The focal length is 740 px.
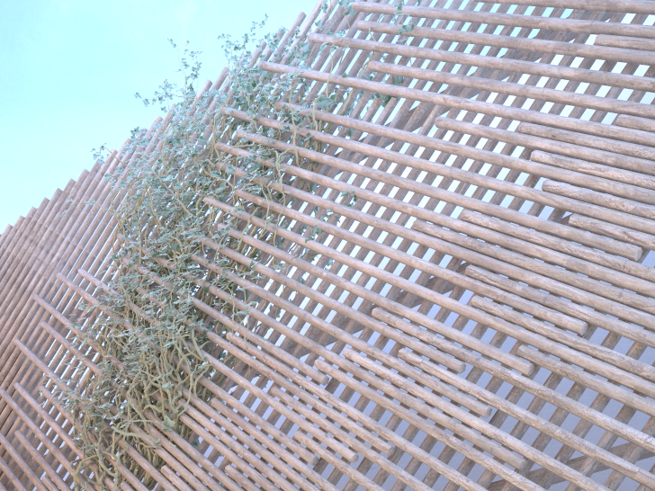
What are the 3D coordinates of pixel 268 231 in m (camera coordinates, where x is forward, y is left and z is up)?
(3.11, 0.23, 0.04)

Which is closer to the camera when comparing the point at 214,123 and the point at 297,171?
the point at 297,171

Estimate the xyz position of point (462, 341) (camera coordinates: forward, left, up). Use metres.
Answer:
(2.23, -0.40, -0.27)

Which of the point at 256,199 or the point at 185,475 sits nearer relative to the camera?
the point at 185,475

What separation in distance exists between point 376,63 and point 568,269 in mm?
1333

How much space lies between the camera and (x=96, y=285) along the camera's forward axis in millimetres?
3652

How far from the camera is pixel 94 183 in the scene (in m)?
4.31

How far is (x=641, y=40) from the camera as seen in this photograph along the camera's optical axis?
97.8 inches

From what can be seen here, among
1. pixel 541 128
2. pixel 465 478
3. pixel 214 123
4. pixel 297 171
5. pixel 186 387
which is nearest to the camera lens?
pixel 465 478

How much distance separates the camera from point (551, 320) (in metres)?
2.10

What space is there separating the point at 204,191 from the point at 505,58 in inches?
53.8

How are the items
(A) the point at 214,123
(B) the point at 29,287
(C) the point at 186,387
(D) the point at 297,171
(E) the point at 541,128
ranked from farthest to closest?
(B) the point at 29,287 > (A) the point at 214,123 > (D) the point at 297,171 > (C) the point at 186,387 > (E) the point at 541,128

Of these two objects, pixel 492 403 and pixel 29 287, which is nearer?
pixel 492 403

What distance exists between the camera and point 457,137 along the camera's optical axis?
2.83 metres

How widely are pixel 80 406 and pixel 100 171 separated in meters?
1.51

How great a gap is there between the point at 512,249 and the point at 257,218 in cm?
117

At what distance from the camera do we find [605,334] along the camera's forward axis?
3.37m

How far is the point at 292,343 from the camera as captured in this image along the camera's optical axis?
2812mm

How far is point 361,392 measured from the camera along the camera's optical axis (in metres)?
2.34

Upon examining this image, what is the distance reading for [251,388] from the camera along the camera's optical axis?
2642 mm

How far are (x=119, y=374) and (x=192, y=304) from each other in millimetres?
417

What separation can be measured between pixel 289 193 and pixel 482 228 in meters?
0.94

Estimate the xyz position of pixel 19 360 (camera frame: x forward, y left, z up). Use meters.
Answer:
(3.87, 1.57, -0.56)
